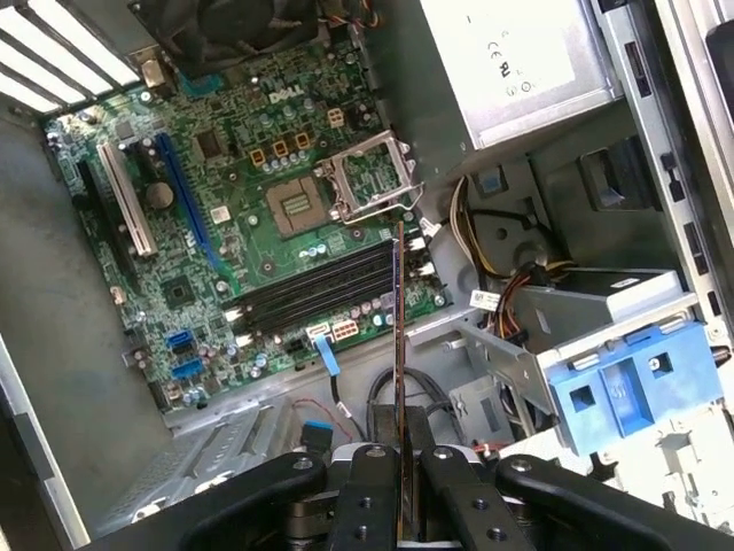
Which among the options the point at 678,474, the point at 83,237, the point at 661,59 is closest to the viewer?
the point at 661,59

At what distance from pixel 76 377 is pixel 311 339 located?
6.21 inches

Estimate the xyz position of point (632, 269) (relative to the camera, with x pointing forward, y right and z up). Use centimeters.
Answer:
(26.6, 15.7, 0.7)

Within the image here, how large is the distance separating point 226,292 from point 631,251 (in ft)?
0.930

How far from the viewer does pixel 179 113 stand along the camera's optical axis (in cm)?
34.7

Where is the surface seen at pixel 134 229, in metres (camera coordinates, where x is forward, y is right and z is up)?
(0.335, -0.173, 0.038)

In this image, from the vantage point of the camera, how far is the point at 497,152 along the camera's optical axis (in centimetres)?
26.2

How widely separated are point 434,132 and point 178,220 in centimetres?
20.7

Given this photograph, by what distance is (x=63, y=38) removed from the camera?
0.875 feet

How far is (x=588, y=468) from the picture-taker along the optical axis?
0.231 meters

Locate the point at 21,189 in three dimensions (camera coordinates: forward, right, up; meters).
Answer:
(0.296, -0.229, 0.060)

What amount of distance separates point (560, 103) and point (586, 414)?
154mm

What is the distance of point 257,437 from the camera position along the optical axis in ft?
0.926

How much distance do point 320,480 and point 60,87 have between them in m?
0.345

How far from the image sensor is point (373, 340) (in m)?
0.375

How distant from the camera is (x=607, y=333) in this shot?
223mm

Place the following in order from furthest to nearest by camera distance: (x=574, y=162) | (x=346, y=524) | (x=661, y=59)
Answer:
(x=574, y=162)
(x=661, y=59)
(x=346, y=524)

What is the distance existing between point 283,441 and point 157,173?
22.1 centimetres

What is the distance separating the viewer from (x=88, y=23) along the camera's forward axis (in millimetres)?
262

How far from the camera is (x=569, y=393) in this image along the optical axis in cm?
22.2

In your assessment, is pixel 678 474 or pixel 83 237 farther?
pixel 83 237

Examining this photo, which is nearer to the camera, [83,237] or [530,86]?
[530,86]
